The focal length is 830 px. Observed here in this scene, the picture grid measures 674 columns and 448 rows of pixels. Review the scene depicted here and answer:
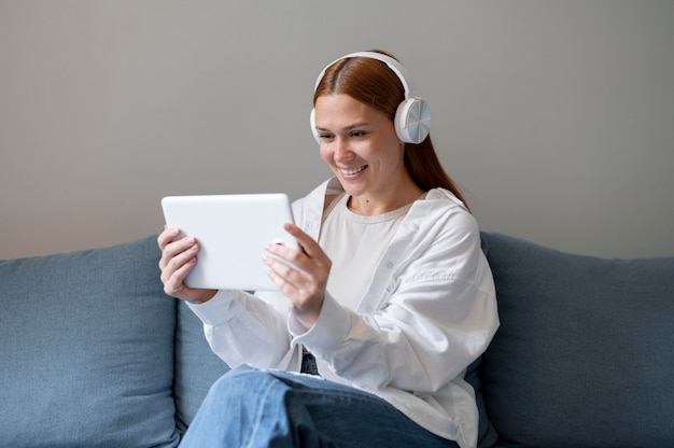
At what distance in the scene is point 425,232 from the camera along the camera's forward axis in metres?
1.66

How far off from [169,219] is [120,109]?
931 millimetres

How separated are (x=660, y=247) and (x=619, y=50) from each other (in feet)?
1.78

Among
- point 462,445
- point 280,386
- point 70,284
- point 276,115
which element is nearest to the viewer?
point 280,386

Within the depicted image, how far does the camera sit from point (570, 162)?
224 centimetres

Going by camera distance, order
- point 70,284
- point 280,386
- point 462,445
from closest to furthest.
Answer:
point 280,386 < point 462,445 < point 70,284

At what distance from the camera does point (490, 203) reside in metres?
2.27

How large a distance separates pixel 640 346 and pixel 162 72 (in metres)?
1.39

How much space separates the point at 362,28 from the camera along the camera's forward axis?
2238mm

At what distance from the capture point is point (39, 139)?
2.27m

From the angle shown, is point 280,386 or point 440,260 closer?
point 280,386

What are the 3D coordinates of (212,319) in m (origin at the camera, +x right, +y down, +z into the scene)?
(-0.23, 0.18, 1.56)

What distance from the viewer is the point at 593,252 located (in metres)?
2.28

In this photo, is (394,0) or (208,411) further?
(394,0)

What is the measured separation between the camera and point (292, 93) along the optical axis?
226cm

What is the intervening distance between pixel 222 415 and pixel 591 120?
144cm

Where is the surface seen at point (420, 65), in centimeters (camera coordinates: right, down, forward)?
(22, -43, 224)

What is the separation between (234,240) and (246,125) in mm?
941

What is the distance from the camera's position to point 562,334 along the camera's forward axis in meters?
1.83

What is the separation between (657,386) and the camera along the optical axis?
1.78 m

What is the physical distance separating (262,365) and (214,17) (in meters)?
1.03

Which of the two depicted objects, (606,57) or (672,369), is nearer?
(672,369)

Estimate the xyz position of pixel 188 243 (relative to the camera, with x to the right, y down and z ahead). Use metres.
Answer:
(-0.25, 0.03, 1.42)
